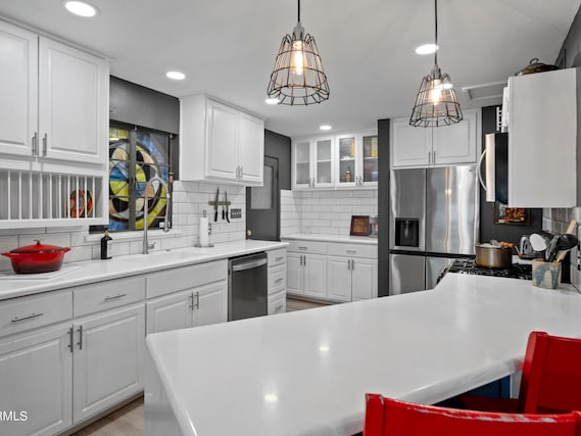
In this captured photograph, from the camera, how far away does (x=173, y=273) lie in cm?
260

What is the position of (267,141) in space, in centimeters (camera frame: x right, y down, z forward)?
(-32, -103, 486)

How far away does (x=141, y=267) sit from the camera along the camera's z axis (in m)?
2.37

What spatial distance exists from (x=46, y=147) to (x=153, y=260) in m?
1.01

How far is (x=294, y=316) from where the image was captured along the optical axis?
132cm

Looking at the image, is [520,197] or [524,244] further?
[524,244]

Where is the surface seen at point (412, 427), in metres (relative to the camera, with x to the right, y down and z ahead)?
(0.18, 0.31, 0.53)

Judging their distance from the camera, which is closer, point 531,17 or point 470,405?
point 470,405

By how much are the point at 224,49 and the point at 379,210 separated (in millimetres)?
2677

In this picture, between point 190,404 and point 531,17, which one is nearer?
point 190,404

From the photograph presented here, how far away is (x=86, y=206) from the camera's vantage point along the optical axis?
8.01 ft

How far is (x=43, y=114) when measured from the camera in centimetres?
213

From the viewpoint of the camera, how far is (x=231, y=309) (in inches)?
126

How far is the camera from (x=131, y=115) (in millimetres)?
3013

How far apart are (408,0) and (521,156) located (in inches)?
39.3

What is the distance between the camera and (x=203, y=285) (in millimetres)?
2886

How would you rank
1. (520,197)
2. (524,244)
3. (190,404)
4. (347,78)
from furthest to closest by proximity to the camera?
(347,78), (524,244), (520,197), (190,404)

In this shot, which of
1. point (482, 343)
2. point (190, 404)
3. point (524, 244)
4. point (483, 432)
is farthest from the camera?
point (524, 244)

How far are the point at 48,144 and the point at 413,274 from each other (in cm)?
361

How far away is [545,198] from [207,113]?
8.91ft

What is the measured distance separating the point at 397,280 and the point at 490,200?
211 centimetres

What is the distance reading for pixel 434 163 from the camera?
4093 millimetres

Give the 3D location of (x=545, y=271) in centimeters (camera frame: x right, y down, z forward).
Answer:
(131, 27, 190)
